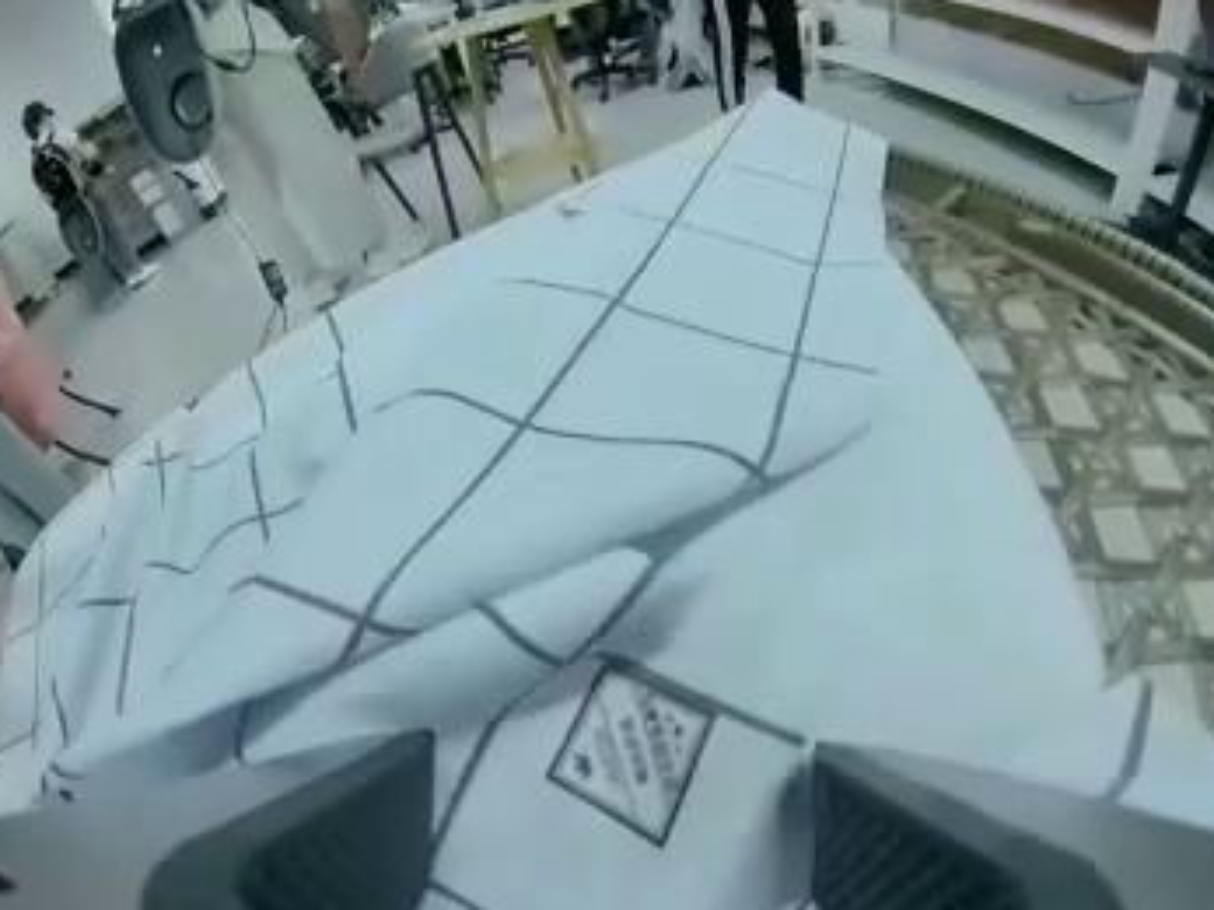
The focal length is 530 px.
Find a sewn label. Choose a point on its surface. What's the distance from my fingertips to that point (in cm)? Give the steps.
Where the fingertips would meet: at (591, 743), depth ≈ 10.7 cm
Sewn label: at (641, 747), depth ≈ 12.9 cm
Ahead = object depth - fingertip depth = 12.9 - 10.7 = 2.2 cm
Right of the fingertips ≈ 1.2 cm
Down from the fingertips ≈ 1.2 cm
Total distance = sqrt(ahead^2 + right^2 + down^2) = sqrt(2.2^2 + 1.2^2 + 1.2^2) = 2.8 cm
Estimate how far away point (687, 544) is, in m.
0.162
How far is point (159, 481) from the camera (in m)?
0.227
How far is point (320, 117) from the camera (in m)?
1.263
